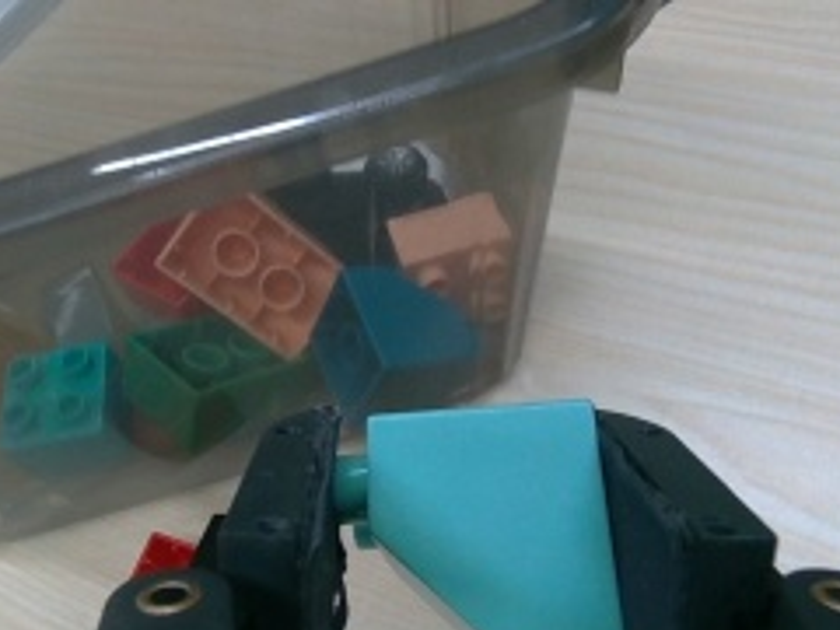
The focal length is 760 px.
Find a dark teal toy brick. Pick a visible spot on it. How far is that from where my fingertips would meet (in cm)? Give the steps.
Where the fingertips would meet: pixel (454, 464), depth ~ 11.2 cm
Dark teal toy brick: pixel (64, 383), depth ~ 15.7 cm
Forward = object depth - fingertip depth = 15.7 - 11.2 = 4.5 cm
Right of the fingertips ~ -7.7 cm
Down from the fingertips ~ -1.4 cm
Distance = sqrt(forward**2 + right**2 + down**2) = sqrt(4.5**2 + (-7.7)**2 + (-1.4)**2) = 9.0 cm
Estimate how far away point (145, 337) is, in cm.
15.1
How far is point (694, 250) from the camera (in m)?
0.245
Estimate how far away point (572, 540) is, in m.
0.093
